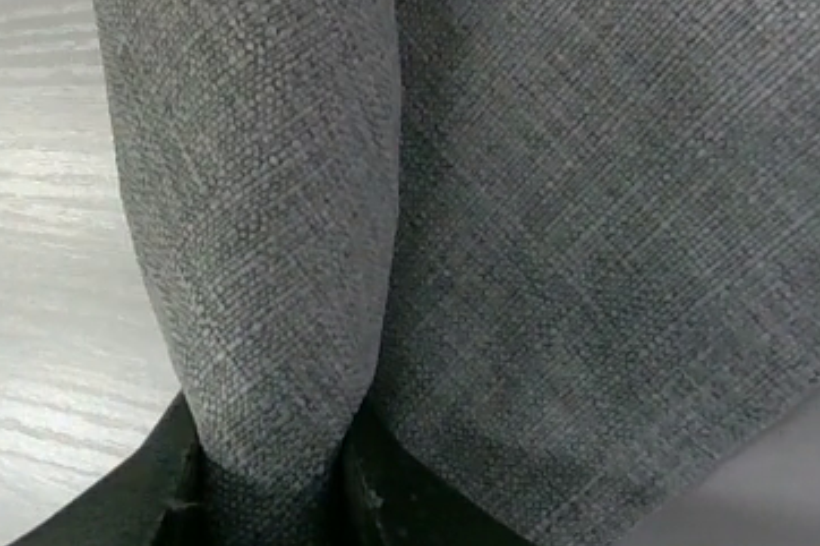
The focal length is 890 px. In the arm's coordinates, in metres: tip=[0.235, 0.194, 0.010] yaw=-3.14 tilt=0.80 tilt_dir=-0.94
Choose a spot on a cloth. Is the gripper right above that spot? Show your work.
Cloth: at (565, 80)
Going straight down, the gripper lands at: (297, 396)
Gap right in the picture ≈ 0.043 m
Gap up in the picture ≈ 0.054 m
Picture right, in the arm's axes = (cos(yaw), sin(yaw)) = (cos(-3.14), sin(-3.14)) = (-1.000, -0.002)
Picture up, in the arm's axes = (-sin(yaw), cos(yaw)) = (0.002, -1.000)
Move = gap right × picture right + gap up × picture up = 0.043 × (-1.000, -0.002) + 0.054 × (0.002, -1.000) = (-0.043, -0.054) m
New position = tip + move = (0.235, 0.194) + (-0.043, -0.054) = (0.192, 0.140) m
Distance to move = √((-0.043)² + (-0.054)²) = 0.069 m
Lined up (within 0.02 m)? 0.069 ≥ 0.02, so no
